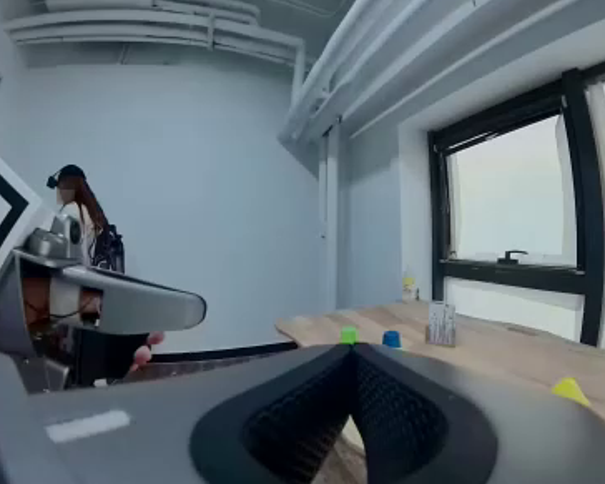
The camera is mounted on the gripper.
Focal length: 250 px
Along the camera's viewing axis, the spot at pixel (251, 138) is 2.18 m out.
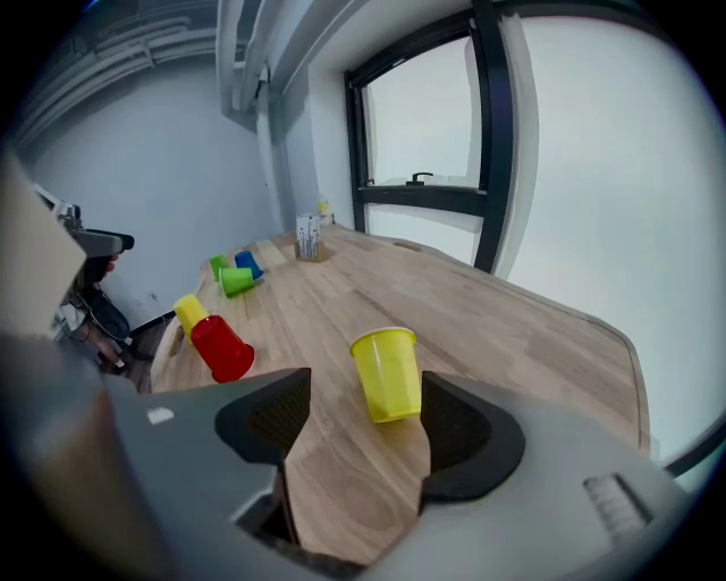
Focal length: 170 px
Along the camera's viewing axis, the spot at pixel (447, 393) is 0.06 m out.
